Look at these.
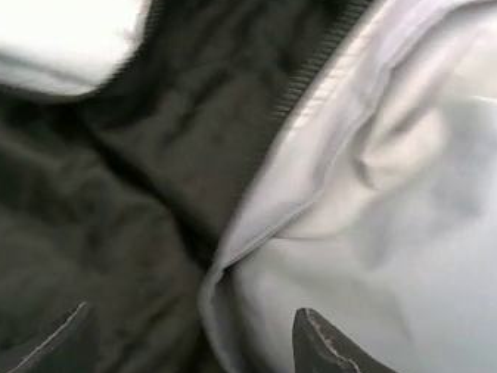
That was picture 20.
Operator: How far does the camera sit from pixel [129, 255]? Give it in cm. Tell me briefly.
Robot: It's about 29.4 cm away.
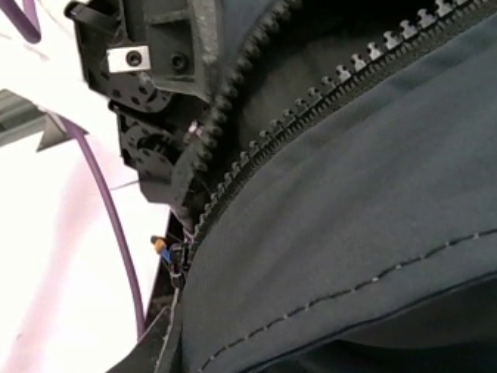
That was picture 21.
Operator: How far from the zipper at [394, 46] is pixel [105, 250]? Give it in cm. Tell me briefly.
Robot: They're about 49.5 cm apart.
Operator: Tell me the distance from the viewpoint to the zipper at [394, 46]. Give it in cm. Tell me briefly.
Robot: 10.3 cm.
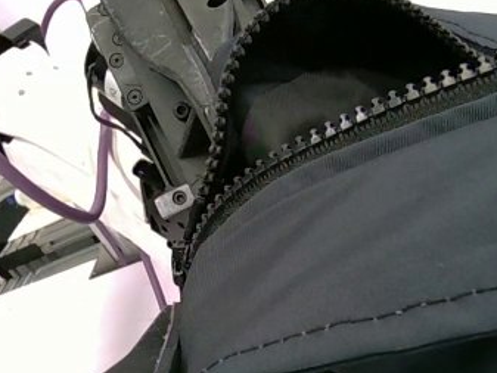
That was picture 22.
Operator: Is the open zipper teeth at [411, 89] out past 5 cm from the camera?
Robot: Yes
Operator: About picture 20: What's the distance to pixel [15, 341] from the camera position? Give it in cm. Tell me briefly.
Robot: 29.1 cm, roughly.
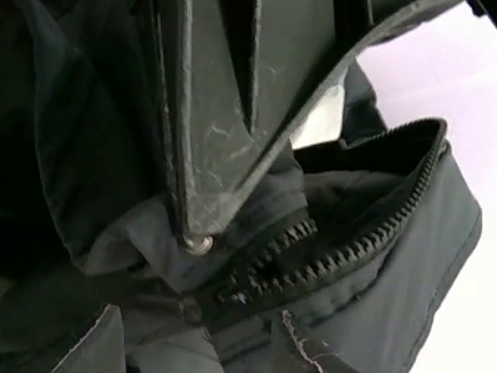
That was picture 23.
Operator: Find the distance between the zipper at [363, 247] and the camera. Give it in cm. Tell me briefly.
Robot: 17.9 cm.
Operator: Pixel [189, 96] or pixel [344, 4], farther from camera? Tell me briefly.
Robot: It would be pixel [344, 4].
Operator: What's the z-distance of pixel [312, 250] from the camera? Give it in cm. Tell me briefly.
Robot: The depth is 17.8 cm.
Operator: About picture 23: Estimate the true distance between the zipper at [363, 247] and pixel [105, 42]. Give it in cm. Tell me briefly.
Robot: Roughly 14.5 cm.
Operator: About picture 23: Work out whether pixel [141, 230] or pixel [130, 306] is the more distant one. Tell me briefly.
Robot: That's pixel [130, 306].
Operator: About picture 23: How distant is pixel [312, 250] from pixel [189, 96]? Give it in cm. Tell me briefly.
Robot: I get 5.9 cm.
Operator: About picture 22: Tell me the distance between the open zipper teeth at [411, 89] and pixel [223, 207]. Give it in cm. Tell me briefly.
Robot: Best guess: 4.0 cm.
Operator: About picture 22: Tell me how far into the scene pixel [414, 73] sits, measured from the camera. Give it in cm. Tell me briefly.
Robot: It's about 14.5 cm away.
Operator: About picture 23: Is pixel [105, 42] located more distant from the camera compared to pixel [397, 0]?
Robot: Yes
